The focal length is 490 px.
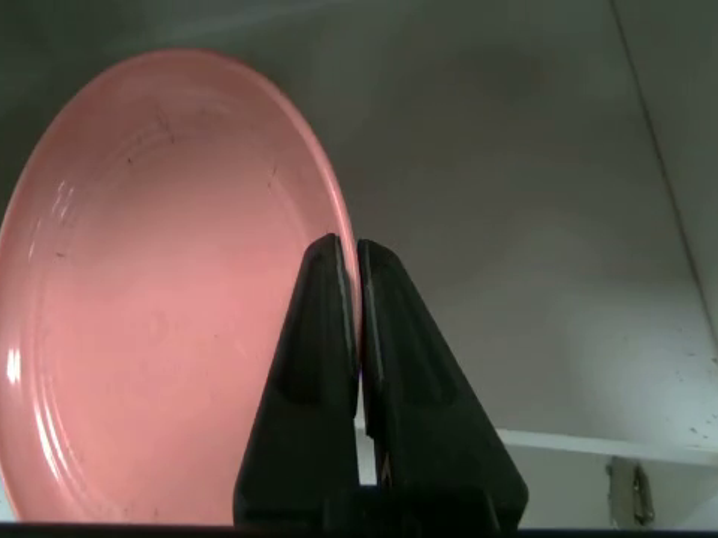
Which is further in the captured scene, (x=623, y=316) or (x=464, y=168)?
(x=464, y=168)

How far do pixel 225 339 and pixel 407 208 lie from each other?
0.224m

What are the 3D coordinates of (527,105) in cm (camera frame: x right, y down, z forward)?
(13.1, -12.8, 39.4)

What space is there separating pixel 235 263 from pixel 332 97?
14.31 inches

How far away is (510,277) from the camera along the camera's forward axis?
294 mm

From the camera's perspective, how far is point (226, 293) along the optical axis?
0.508 feet

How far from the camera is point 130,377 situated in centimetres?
16.8

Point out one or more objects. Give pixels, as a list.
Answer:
- plate [160,284]

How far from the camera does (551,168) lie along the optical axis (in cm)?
34.4

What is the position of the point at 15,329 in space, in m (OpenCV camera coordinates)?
(-0.136, 0.024, 0.181)

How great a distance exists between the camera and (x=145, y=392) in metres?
0.165

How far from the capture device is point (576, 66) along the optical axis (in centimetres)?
40.9

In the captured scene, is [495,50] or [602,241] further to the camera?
[495,50]

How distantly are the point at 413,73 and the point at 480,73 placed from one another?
6.3 cm

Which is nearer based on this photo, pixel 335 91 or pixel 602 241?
pixel 602 241

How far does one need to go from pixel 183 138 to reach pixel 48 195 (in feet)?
0.219

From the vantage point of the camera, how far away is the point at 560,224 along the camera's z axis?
311mm

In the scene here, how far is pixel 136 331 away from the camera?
0.168 meters
